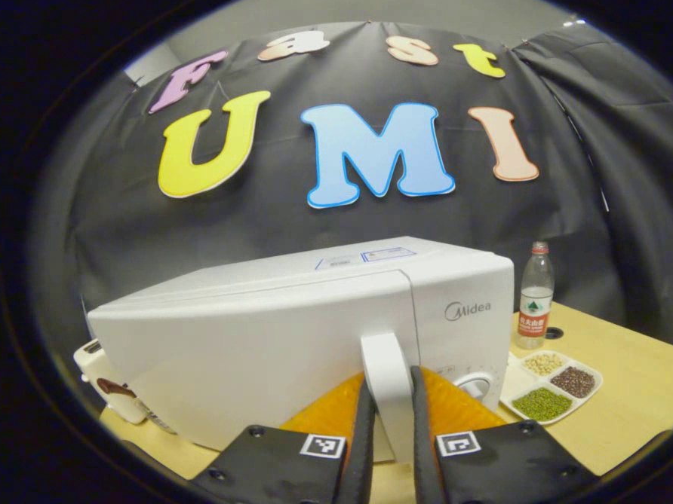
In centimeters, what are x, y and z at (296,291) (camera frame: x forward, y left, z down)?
(14.2, 2.4, 2.7)

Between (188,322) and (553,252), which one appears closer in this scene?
(188,322)

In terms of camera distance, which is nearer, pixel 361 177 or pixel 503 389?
pixel 503 389

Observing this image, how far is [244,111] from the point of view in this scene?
1.681ft

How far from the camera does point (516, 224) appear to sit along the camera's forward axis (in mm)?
509

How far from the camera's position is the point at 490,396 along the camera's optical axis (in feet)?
0.463

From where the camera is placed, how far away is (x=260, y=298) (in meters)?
0.140

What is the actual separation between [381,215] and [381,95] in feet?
1.294

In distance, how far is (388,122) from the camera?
517 millimetres

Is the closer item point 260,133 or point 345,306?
point 345,306

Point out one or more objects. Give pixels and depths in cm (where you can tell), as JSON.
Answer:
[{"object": "microwave", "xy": [267, 331], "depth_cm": 13.5}, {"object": "cream appliance", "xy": [102, 382]}]

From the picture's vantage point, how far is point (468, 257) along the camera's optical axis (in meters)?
0.145

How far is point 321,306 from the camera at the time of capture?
13.1 centimetres

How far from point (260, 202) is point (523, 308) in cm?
58.9

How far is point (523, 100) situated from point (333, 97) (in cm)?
69.0

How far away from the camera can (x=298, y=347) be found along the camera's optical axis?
0.444ft

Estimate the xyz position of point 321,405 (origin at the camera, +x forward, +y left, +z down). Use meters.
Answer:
(0.099, 0.012, 0.087)

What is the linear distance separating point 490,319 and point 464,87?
810mm
